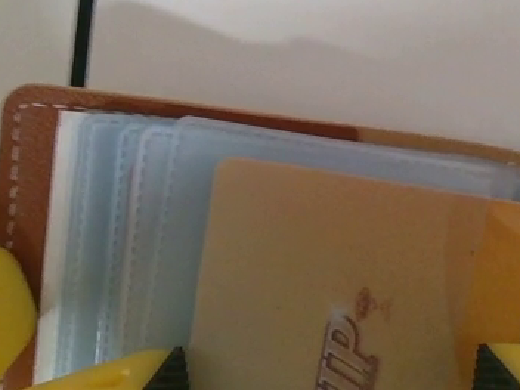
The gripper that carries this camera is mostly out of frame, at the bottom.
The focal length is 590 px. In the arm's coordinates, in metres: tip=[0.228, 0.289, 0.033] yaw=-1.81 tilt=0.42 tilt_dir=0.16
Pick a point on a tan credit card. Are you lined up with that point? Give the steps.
Tan credit card: pixel (352, 293)
Where the gripper would land: (330, 378)
Gap right in the picture ≈ 0.004 m
Gap up in the picture ≈ 0.014 m
Picture right, in the arm's axes = (cos(yaw), sin(yaw)) = (cos(-1.81), sin(-1.81)) = (-0.237, -0.972)
Picture up, in the arm's axes = (-sin(yaw), cos(yaw)) = (0.972, -0.237)
Move = gap right × picture right + gap up × picture up = 0.004 × (-0.237, -0.972) + 0.014 × (0.972, -0.237) = (0.013, -0.007) m
Goal = tip + move = (0.228, 0.289) + (0.013, -0.007) = (0.241, 0.282) m
Distance to move = √(0.013² + (-0.007)²) = 0.015 m
Lined up (within 0.02 m)? 0.015 < 0.02, so yes
